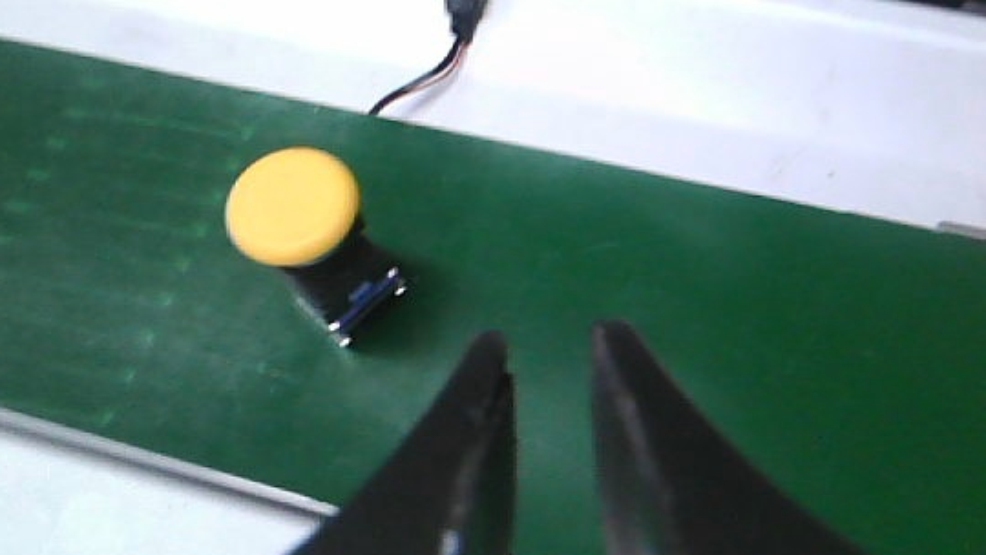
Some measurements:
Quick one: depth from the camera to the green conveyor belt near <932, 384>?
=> approximately 30.3 cm
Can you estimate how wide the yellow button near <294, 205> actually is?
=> approximately 3.8 cm
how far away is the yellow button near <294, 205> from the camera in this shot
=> approximately 26.0 cm
